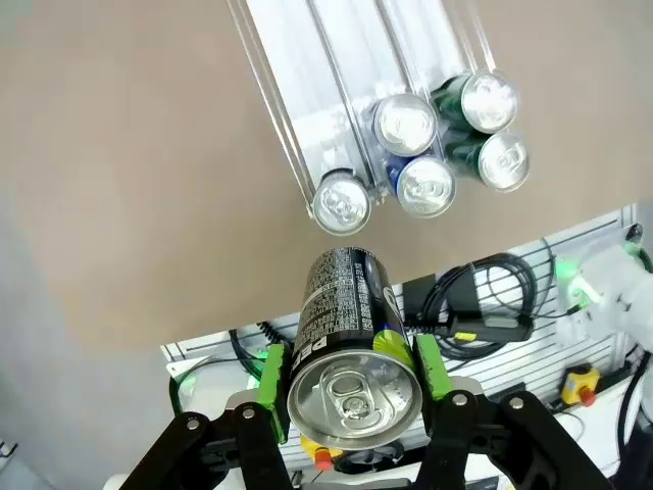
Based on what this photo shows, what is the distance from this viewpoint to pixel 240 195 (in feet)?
1.495

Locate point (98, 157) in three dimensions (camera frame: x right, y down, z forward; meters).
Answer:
(-0.321, -0.129, 0.441)

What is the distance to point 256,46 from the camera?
385 mm

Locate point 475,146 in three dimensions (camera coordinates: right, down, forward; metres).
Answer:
(0.131, -0.090, 0.298)

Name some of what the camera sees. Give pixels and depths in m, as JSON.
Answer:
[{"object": "can", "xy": [347, 317], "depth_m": 0.140}]

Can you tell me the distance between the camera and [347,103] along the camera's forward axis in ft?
1.324

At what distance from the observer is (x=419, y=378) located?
119 mm

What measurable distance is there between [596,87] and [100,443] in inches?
117.23

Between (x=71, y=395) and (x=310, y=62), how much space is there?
2436mm

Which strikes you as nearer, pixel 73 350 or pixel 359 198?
pixel 359 198

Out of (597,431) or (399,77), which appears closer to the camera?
(399,77)

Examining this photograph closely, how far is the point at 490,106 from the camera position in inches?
10.66

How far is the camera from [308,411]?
0.129 metres

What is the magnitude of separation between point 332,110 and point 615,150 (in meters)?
0.415

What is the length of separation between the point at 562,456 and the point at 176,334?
0.561 m

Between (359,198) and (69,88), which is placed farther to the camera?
(69,88)

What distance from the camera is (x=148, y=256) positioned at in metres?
0.492

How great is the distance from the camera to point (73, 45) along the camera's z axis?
0.379 meters
